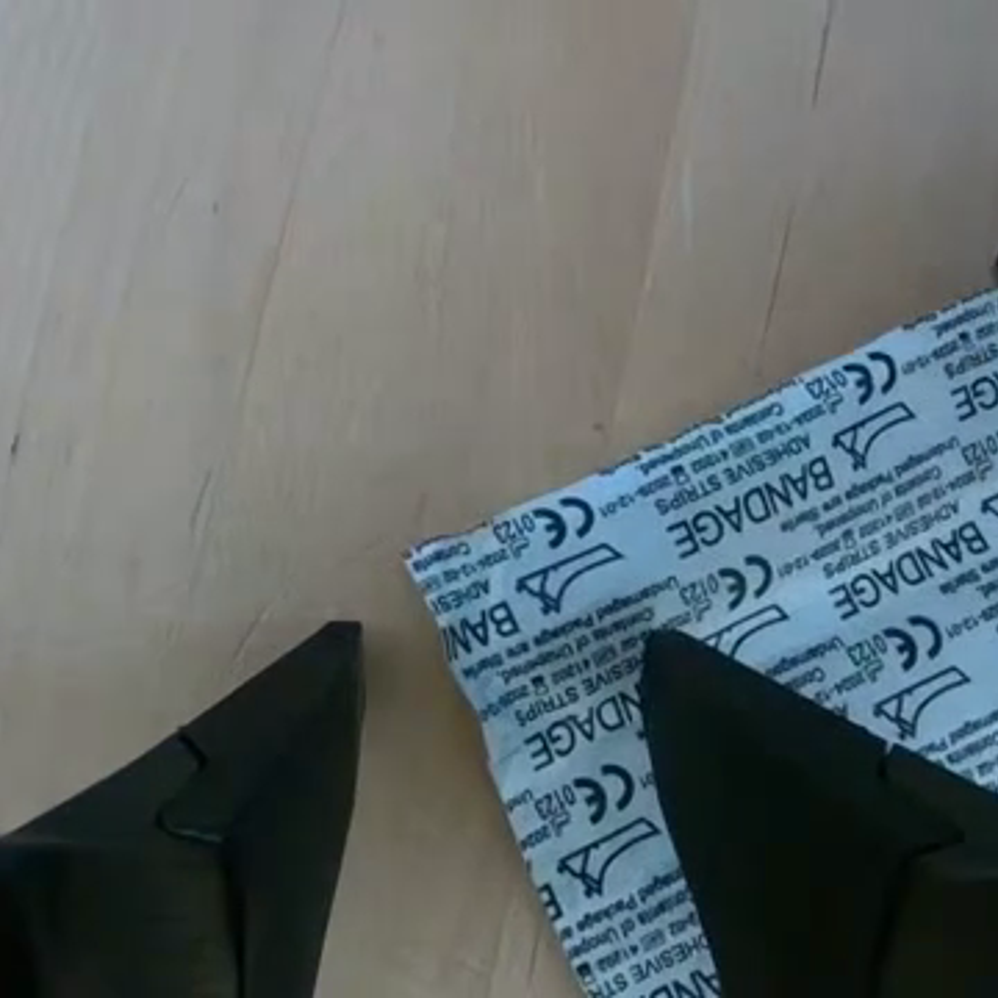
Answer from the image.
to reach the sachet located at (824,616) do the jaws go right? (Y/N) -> Y
